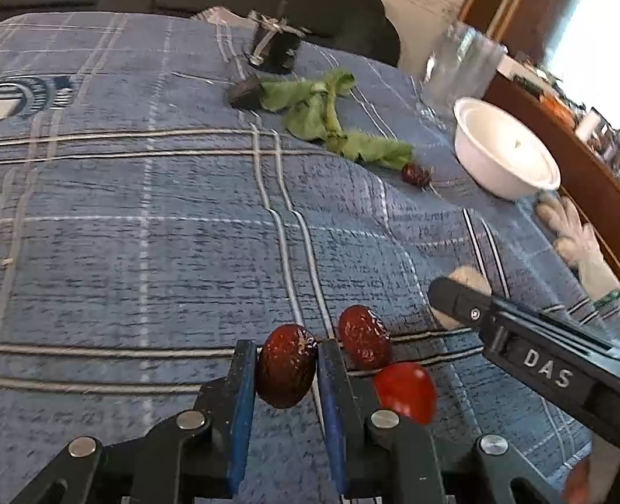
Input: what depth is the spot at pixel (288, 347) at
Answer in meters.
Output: 0.114 m.
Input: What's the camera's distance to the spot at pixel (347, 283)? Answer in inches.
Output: Maybe 7.6 in.
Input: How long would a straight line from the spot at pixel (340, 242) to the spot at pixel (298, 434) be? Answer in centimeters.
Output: approx 11.2 cm
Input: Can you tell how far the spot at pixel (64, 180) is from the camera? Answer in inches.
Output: About 6.6 in.
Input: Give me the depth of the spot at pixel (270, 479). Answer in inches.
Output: Looks like 4.5 in.
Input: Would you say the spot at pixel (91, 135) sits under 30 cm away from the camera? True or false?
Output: true
